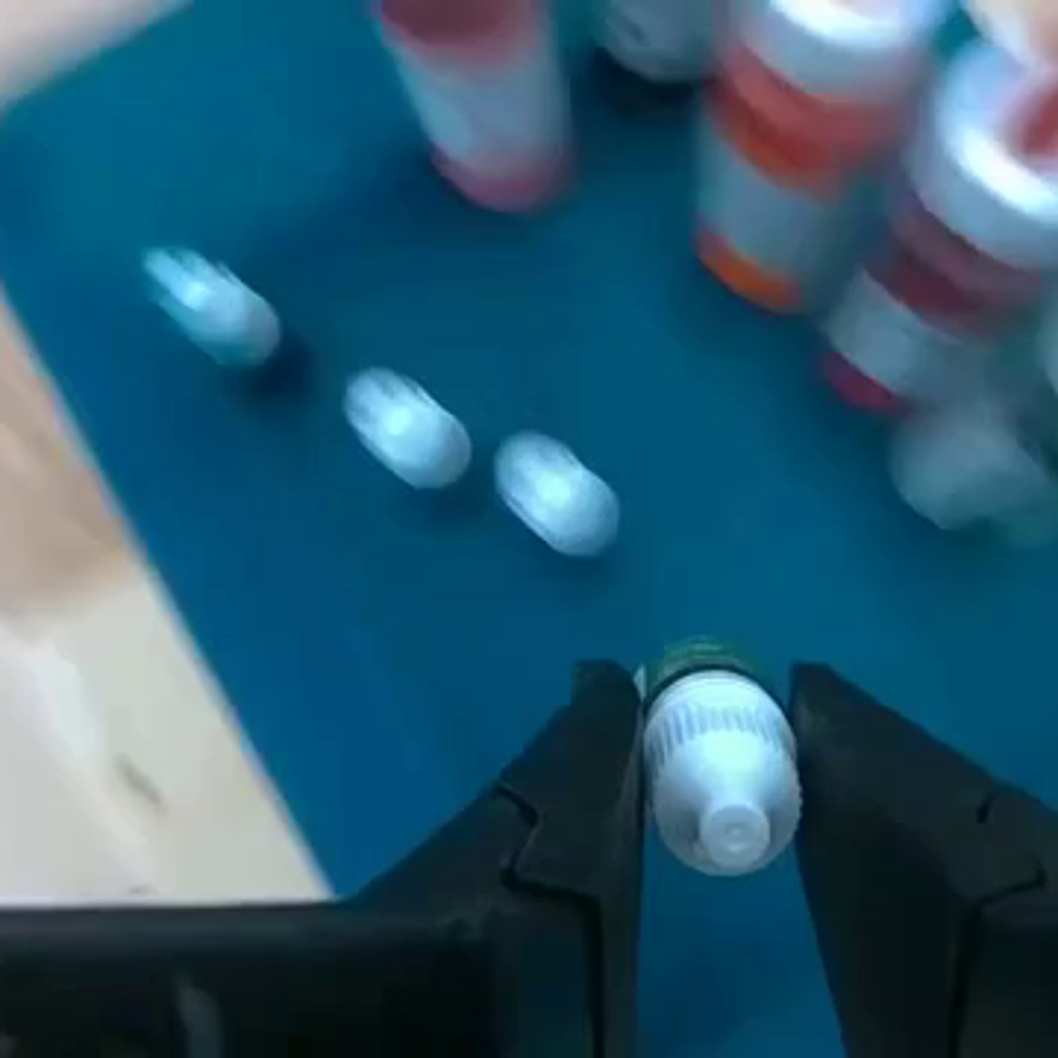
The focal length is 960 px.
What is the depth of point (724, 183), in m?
0.20
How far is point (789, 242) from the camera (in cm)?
20.6
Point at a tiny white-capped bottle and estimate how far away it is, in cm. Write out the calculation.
Position in the image: (210, 304)
Edges: (148, 253), (272, 357)
Apparent size = sqrt((272 - 148)^2 + (357 - 253)^2) = 162 px
Actual size: about 3.6 cm
Depth = focal length * actual size / apparent size = 960 * 3.6 / 162 = 21.3 cm
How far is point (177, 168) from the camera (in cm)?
22.2
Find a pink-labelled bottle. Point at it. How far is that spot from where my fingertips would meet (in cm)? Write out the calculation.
Where the fingertips would meet: pixel (713, 698), depth: about 10.9 cm
Pink-labelled bottle: pixel (471, 45), depth: about 19.4 cm
Forward = object depth - fingertip depth = 19.4 - 10.9 = 8.5 cm
Right of the fingertips: about -4.1 cm
Down from the fingertips: about -11.9 cm
Distance = sqrt(forward^2 + right^2 + down^2) = sqrt(8.5^2 + (-4.1)^2 + (-11.9)^2) = 15.2 cm
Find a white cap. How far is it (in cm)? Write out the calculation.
Position in the image: (412, 430)
Edges: (351, 382), (460, 477)
Apparent size = sqrt((460 - 351)^2 + (477 - 382)^2) = 145 px
Actual size: about 3.2 cm
Depth = focal length * actual size / apparent size = 960 * 3.2 / 145 = 21.2 cm
